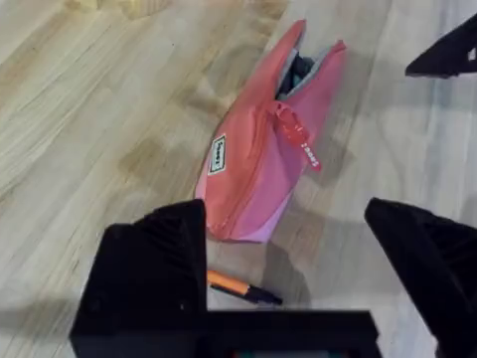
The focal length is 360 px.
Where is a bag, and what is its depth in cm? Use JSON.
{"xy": [261, 154], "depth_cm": 27.2}
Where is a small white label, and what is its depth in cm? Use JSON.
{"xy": [218, 162], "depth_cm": 31.6}
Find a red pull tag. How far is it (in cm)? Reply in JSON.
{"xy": [294, 132], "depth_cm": 29.3}
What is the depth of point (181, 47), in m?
0.423
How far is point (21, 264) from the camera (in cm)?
29.4
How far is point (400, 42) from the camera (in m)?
0.509
